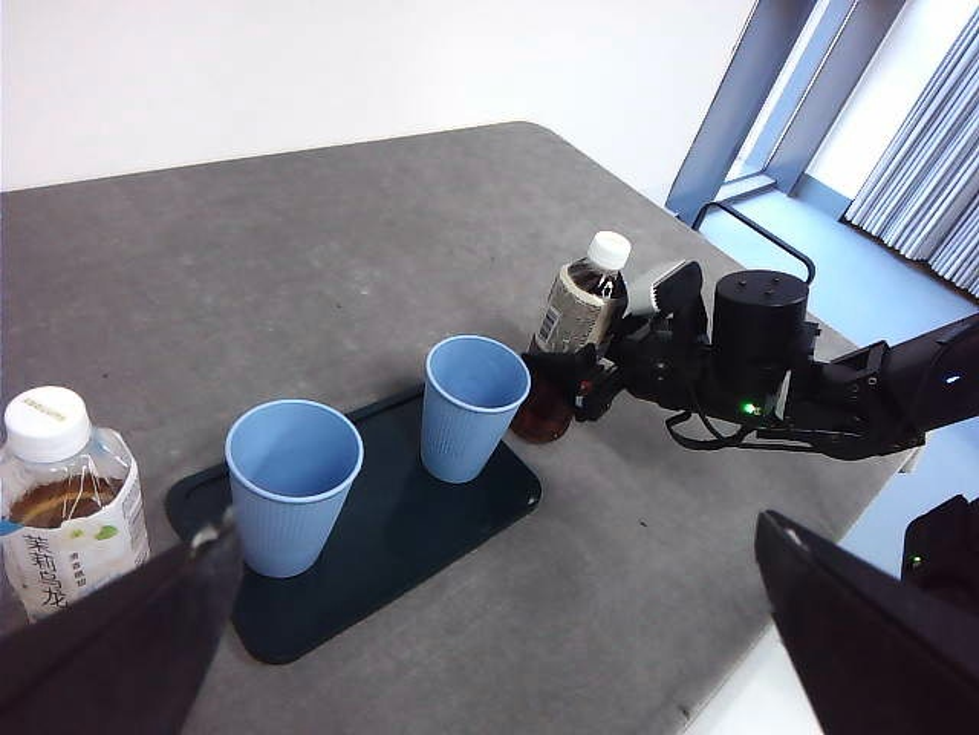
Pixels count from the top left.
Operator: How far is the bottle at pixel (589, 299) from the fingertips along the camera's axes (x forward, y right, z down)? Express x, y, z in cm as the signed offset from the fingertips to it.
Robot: (41.4, 6.7, -8.4)
